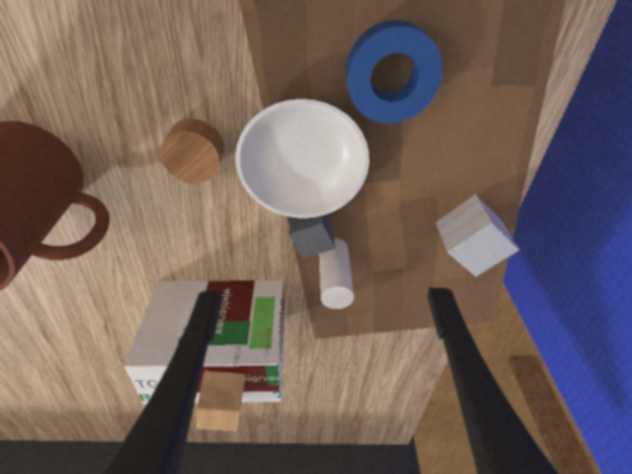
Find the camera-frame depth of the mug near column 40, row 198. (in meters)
Roughly 0.277 meters from the viewpoint.
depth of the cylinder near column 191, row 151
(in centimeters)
It's roughly 29.6 centimeters from the lens.
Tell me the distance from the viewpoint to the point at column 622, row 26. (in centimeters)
65.5 centimeters from the camera.
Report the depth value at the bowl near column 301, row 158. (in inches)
About 12.6 inches from the camera.
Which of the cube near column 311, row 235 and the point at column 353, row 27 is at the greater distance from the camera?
It's the cube near column 311, row 235.
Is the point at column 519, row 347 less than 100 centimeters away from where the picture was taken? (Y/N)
N
